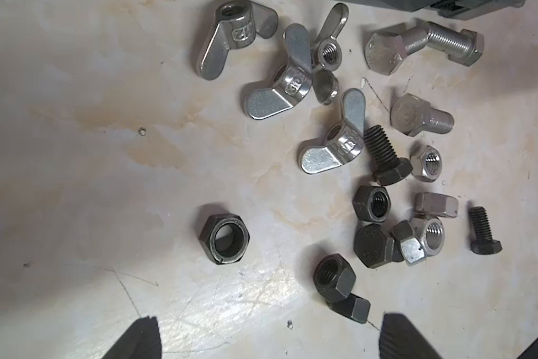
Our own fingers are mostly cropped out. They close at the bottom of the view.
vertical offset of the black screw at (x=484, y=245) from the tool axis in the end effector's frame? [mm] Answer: 97 mm down
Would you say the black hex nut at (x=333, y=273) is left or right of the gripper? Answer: right
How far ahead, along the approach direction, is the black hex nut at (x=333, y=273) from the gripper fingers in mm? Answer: roughly 84 mm
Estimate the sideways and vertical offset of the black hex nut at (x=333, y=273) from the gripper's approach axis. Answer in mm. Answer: 40 mm right, 65 mm down
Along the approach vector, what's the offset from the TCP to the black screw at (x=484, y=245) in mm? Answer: roughly 141 mm
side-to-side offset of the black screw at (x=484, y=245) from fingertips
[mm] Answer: 166 mm right
